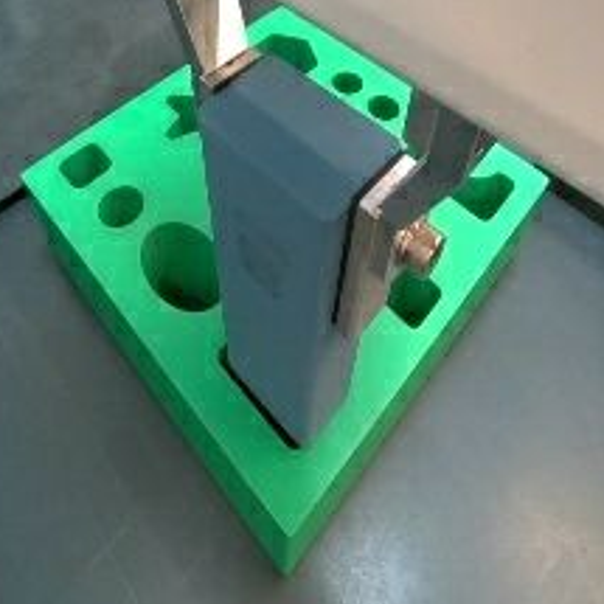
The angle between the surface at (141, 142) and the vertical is 89 degrees.
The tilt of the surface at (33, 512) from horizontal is 0 degrees.
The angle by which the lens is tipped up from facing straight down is 41 degrees.
